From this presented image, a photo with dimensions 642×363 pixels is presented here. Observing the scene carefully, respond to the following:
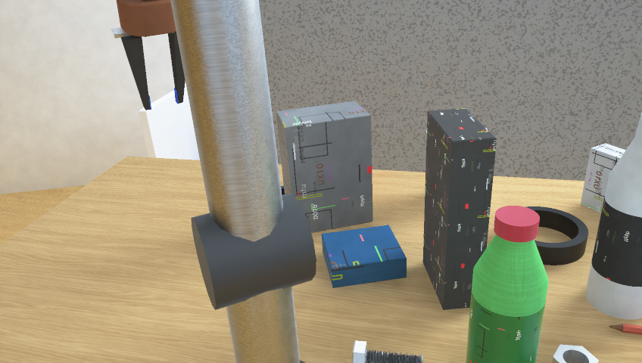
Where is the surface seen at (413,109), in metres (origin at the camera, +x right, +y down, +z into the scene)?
(0.197, -0.154, 1.113)

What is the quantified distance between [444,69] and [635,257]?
0.650 metres

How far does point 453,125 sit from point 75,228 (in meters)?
0.550

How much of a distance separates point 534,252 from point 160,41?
2664 millimetres

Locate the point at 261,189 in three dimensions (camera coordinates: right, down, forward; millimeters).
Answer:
(-36, 5, 319)

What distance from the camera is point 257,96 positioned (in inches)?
11.84

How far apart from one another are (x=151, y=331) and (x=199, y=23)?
37.4cm

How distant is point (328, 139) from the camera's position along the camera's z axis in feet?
2.114

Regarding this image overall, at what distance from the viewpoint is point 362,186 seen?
0.684m

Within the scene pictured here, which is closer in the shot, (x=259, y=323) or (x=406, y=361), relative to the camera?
(x=259, y=323)

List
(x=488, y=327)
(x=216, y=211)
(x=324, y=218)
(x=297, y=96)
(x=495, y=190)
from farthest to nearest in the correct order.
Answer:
(x=297, y=96)
(x=495, y=190)
(x=324, y=218)
(x=488, y=327)
(x=216, y=211)

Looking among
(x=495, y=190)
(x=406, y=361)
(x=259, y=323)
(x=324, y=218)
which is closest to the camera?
(x=259, y=323)

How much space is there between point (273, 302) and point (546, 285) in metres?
0.198

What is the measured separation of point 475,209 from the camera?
19.38 inches

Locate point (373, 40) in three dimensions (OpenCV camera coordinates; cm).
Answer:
(10.8, -28.9, 107.1)

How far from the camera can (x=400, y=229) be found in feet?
2.265

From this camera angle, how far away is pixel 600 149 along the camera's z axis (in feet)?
2.222

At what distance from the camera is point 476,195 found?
0.486 m

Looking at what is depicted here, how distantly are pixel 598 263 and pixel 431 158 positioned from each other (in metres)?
0.193

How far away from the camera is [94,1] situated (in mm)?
2601

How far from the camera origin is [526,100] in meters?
1.047

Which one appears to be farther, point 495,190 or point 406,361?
point 495,190
